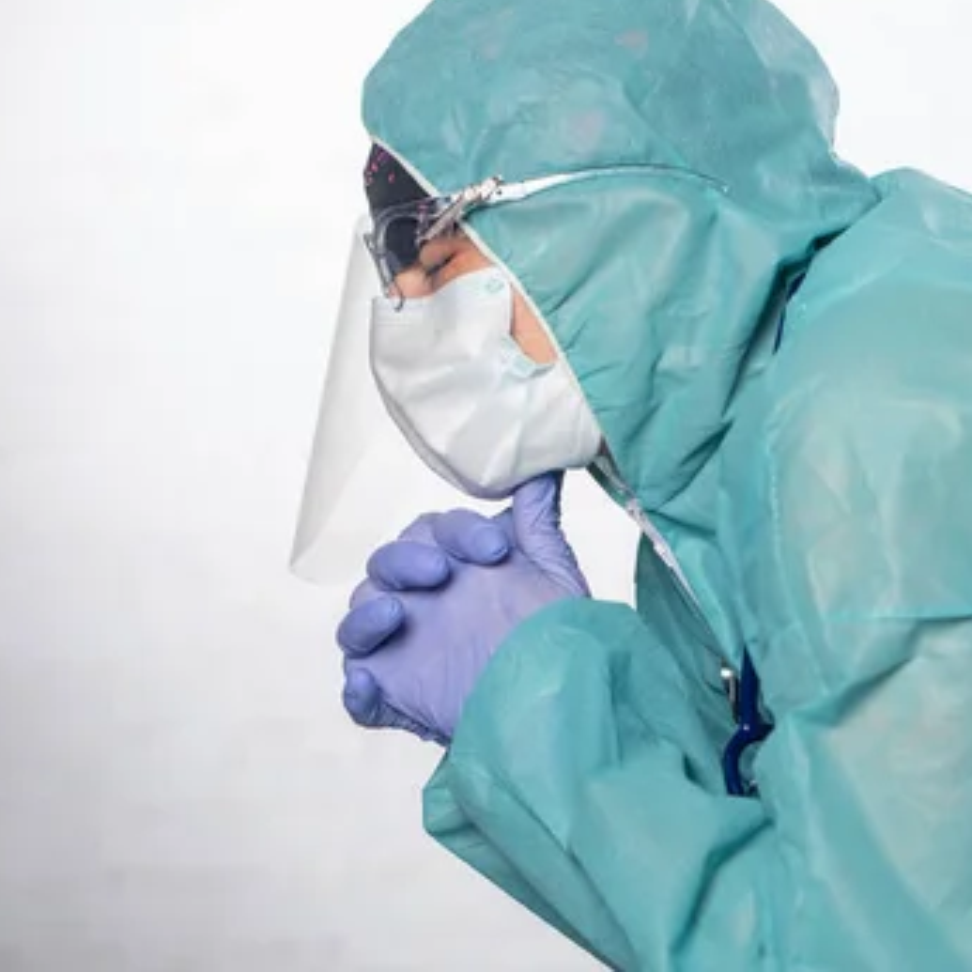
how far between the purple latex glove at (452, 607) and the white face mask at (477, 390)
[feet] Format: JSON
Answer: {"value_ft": 0.4}
